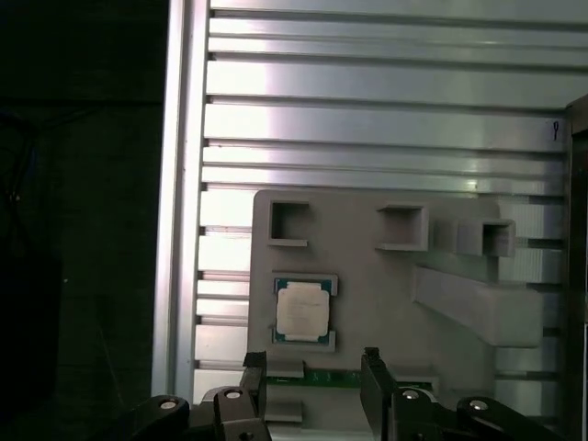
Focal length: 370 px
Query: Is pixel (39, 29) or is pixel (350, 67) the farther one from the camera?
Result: pixel (39, 29)
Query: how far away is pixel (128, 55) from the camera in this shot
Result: 118.1 cm
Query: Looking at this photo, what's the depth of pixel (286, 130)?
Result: 33.0 cm
